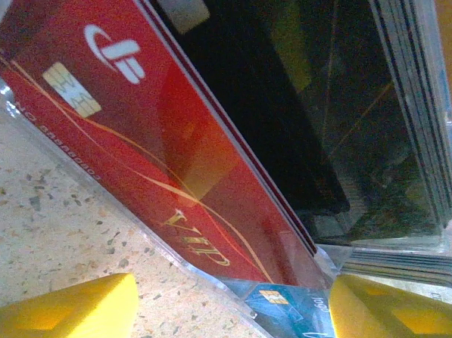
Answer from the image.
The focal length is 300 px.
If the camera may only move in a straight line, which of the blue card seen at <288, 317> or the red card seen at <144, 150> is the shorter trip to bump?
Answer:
the red card
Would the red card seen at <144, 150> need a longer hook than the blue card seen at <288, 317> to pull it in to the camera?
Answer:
no
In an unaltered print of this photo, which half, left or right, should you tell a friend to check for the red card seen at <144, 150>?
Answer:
left
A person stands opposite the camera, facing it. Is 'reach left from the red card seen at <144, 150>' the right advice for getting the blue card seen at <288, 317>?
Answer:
yes
